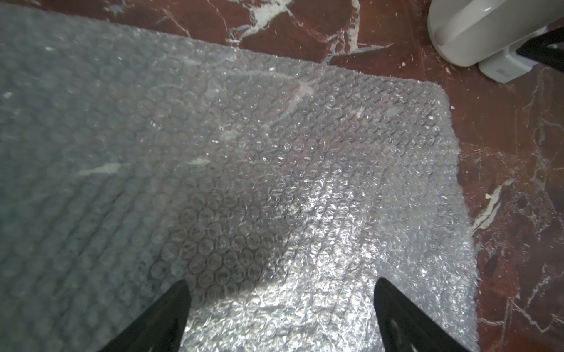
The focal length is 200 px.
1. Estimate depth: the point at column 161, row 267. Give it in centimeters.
Looks like 12.0 cm.
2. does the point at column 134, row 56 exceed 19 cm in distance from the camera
no
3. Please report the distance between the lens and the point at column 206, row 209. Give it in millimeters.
I'd say 132 mm.
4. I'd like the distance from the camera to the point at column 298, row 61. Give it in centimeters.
I'd estimate 16.5 cm.
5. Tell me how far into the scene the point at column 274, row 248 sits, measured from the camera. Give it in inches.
I'd say 5.6 in.
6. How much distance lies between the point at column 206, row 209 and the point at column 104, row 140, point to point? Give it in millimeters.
Around 71 mm.
